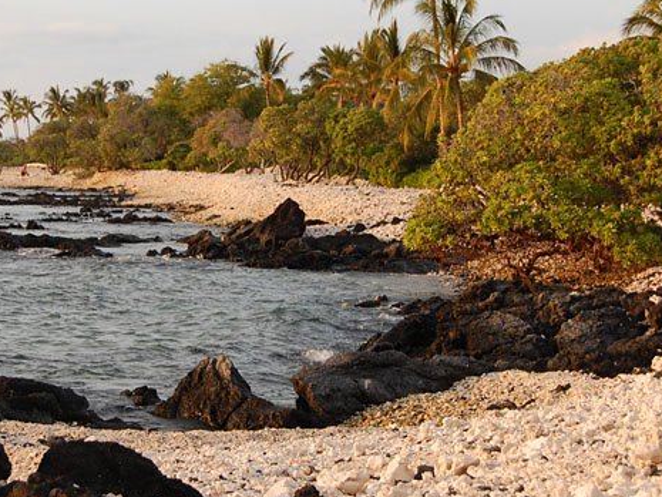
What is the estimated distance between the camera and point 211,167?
75.1 meters

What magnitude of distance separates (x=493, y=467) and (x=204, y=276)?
22.1 metres

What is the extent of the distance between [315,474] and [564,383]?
20.9 ft

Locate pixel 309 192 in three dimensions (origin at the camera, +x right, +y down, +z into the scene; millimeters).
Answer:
(-1119, -2885, 50355)

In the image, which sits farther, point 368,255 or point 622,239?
point 368,255

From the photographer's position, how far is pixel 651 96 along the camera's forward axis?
2272 centimetres

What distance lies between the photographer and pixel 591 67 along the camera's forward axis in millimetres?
25504

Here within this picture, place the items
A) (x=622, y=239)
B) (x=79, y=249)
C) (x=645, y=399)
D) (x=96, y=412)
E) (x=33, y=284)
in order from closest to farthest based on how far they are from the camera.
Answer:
(x=645, y=399), (x=96, y=412), (x=622, y=239), (x=33, y=284), (x=79, y=249)

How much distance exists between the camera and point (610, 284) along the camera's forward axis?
2178 cm

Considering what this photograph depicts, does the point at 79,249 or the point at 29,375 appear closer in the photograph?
the point at 29,375

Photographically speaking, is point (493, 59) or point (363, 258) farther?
point (493, 59)

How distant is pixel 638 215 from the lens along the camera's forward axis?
21.2 metres

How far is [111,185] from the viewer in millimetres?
78841

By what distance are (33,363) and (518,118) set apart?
42.8 ft

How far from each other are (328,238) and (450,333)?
18.1 metres

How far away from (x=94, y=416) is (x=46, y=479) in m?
6.48

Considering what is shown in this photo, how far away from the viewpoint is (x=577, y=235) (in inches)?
855

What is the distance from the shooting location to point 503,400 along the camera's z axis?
42.1ft

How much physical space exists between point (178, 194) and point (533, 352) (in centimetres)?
5099

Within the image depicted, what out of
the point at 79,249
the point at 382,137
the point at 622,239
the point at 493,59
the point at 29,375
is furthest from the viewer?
the point at 382,137

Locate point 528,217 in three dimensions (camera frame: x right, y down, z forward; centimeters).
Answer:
(420, -67, 2095)

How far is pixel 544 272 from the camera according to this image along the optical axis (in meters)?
23.9

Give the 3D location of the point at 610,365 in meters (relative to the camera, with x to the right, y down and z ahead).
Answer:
(3.88, 1.62, 13.83)
